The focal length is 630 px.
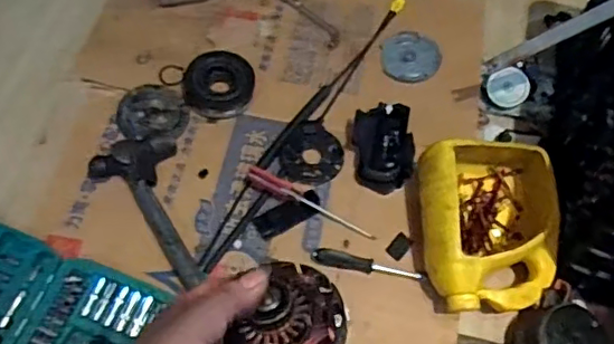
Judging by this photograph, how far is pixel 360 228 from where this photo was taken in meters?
0.89

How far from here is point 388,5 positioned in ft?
3.63

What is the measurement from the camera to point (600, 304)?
86.7 centimetres

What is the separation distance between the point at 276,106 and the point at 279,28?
17.0cm

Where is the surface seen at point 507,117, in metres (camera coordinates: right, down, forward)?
(0.328, -0.089, 1.020)

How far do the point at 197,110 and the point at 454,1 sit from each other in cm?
49.3

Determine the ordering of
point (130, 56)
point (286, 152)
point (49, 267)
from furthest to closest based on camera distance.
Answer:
point (130, 56)
point (286, 152)
point (49, 267)

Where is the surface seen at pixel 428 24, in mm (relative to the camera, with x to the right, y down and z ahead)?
(208, -253, 1071)

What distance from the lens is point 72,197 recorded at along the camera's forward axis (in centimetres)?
90.1

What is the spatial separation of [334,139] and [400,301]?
0.26 meters

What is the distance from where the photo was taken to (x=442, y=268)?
2.581 ft

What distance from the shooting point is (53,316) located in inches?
31.16

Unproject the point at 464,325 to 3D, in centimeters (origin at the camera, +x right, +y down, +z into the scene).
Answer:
(21.5, 21.0, 84.1)

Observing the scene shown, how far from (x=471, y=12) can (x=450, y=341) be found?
57.6 cm

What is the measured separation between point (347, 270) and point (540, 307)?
0.854 feet

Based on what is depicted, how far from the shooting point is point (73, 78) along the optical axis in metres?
0.99

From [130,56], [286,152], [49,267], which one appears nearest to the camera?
[49,267]

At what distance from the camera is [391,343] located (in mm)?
823

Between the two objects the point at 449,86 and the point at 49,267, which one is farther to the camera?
the point at 449,86

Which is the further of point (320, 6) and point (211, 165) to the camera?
point (320, 6)

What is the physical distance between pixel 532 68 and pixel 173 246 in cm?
62.7

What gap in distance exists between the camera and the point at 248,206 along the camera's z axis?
0.90 m
